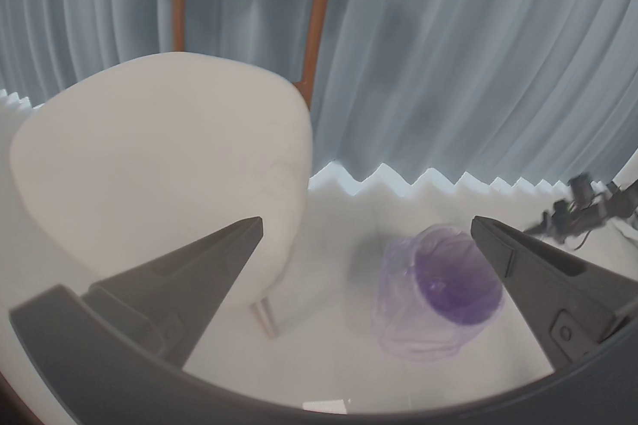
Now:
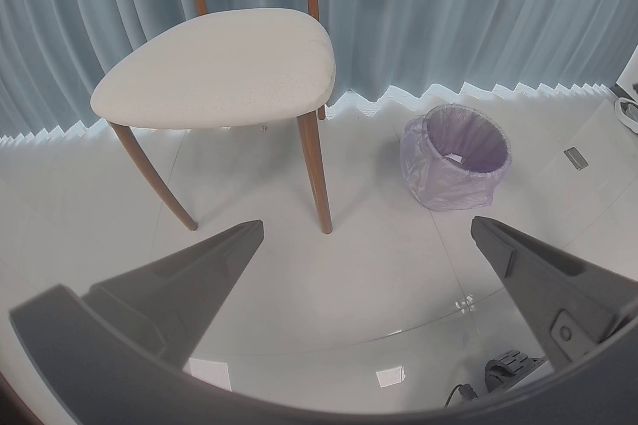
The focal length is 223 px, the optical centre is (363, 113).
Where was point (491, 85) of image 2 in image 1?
[491, 178]
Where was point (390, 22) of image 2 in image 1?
[398, 102]
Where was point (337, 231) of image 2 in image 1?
[284, 337]
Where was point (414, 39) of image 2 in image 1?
[419, 124]
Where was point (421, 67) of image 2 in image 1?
[420, 155]
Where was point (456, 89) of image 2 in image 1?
[454, 179]
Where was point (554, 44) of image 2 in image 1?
[564, 144]
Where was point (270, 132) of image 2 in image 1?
hidden
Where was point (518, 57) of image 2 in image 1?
[525, 154]
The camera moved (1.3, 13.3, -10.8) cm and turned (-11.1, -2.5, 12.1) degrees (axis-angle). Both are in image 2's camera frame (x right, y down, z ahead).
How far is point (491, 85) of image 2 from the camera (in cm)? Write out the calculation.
Same point in image 1: (491, 178)
Lens distortion: too large to triangulate
Depth by eye: about 106.5 cm
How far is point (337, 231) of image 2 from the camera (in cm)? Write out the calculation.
Same point in image 1: (284, 337)
Lens distortion: too large to triangulate
Depth by eye: about 57.5 cm
